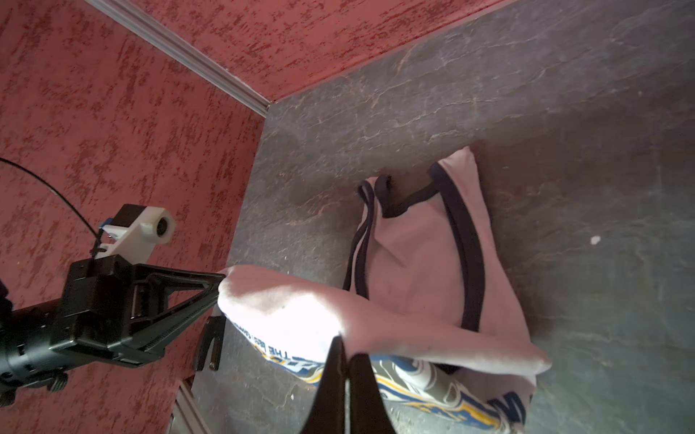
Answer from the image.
From the lens, the point at (161, 227) is about 29.1 cm away.
The camera is separated from the point at (446, 94) by 33.9 cm.
The point at (619, 34) has a depth from the camera of 23.4 cm.
From the lens, the point at (503, 110) is about 28.6 cm away.
As the crow flies, the point at (619, 34) to the point at (161, 227) is 51.8 cm.
The point at (536, 391) has a depth from the camera of 21.1 cm.
Of the point at (128, 387) and the point at (339, 162), the one in front from the camera's view is the point at (339, 162).
